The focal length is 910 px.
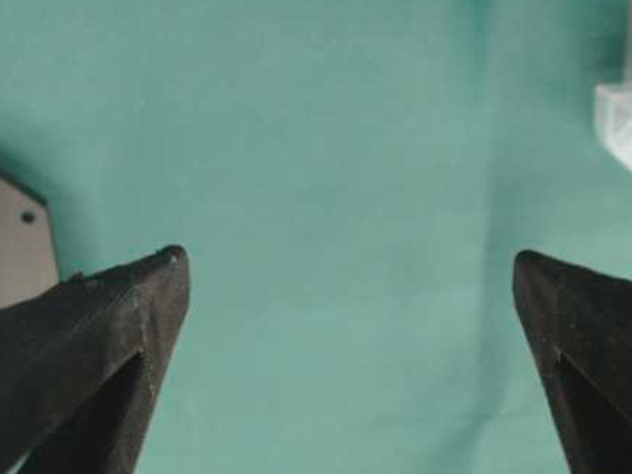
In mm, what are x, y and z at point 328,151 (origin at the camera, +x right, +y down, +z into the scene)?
(5, -36, 390)

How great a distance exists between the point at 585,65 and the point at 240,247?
0.554ft

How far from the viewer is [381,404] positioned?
449 millimetres

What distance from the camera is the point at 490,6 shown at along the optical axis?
14.66 inches

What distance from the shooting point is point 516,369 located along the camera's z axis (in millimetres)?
450

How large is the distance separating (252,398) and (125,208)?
11.3 cm

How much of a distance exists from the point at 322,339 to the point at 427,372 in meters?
0.056

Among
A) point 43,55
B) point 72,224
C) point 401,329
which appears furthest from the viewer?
point 401,329

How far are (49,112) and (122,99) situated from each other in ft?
0.096

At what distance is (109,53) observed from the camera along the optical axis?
0.361m

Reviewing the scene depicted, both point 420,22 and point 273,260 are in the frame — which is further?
point 273,260

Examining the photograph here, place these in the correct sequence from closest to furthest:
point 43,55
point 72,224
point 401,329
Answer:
point 43,55 → point 72,224 → point 401,329

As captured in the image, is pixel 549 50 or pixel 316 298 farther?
pixel 316 298

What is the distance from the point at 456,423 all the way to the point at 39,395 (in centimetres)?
37.6

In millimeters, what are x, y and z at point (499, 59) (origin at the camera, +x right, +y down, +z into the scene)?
(77, -75, 383)

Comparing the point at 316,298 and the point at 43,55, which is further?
the point at 316,298

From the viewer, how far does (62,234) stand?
0.389m

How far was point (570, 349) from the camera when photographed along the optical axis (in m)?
0.135

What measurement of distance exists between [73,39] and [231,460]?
216 millimetres

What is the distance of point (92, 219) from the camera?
38.9 cm

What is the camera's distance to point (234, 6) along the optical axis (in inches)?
14.16

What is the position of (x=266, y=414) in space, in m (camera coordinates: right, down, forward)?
(-0.024, 0.086, 0.443)

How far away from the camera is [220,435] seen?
1.458ft
